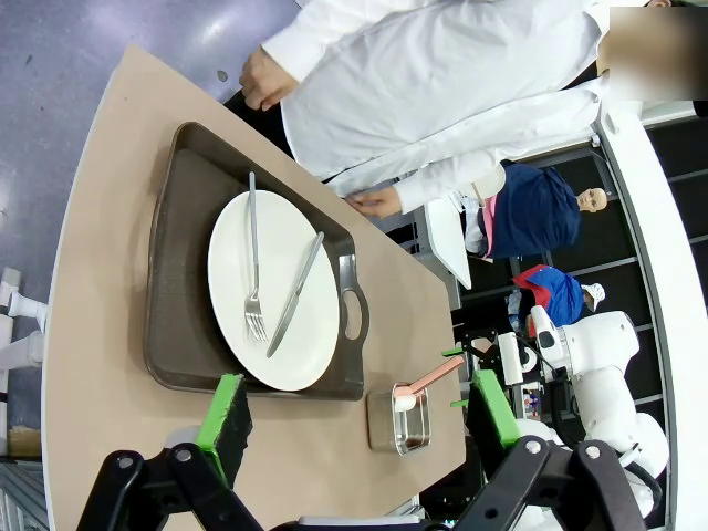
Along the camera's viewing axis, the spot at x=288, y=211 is 21.6 inches out.
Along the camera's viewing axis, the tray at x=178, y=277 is 15.0 inches out.
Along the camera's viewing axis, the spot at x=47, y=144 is 37.4 inches out.
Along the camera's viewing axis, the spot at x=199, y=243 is 16.4 inches out.
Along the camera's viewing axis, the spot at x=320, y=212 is 24.2 inches out.
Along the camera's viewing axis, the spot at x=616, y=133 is 155.6 inches out.
